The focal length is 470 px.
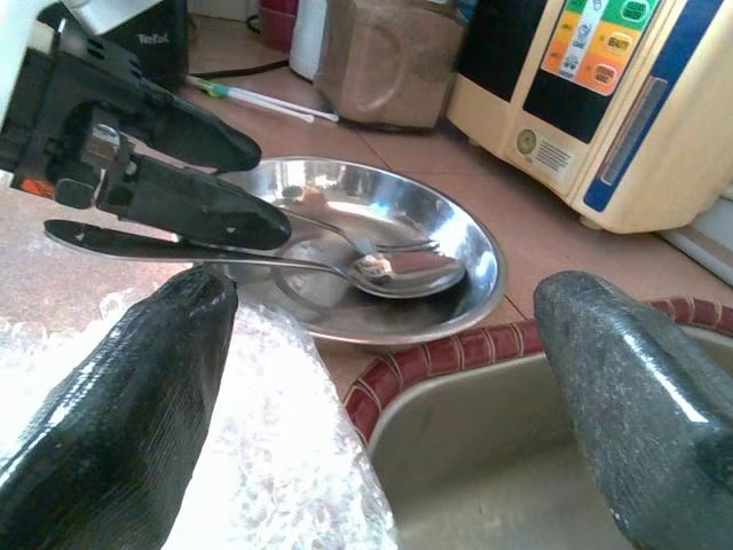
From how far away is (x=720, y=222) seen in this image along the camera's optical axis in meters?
0.402

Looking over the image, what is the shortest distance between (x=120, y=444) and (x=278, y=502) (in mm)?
83

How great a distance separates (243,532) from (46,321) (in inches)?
5.27

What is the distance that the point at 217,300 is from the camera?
0.283 ft

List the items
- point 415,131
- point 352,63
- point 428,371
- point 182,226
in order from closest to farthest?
point 182,226, point 428,371, point 352,63, point 415,131

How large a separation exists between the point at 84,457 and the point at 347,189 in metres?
0.269

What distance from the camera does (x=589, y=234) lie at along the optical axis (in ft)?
1.189

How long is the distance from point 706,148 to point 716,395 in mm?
326

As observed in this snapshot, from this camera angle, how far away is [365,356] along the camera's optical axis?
0.210m

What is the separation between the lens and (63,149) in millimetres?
153

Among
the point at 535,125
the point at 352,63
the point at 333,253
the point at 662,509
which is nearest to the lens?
the point at 662,509

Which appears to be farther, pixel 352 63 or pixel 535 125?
pixel 352 63

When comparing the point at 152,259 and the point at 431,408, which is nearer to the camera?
the point at 152,259

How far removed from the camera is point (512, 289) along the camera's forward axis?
0.923 feet

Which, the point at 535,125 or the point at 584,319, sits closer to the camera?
the point at 584,319

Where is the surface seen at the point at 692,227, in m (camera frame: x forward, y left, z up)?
(0.416, -0.301, 0.037)

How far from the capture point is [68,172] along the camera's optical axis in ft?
0.508

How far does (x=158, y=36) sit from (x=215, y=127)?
21.3 cm

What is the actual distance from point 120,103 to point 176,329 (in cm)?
12.8

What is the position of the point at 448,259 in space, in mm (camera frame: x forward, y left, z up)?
(261, -48, 5)

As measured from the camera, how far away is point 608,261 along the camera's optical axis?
13.13 inches

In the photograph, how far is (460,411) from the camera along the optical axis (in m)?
0.246

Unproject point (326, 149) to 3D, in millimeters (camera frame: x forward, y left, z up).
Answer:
(397, 33, 103)
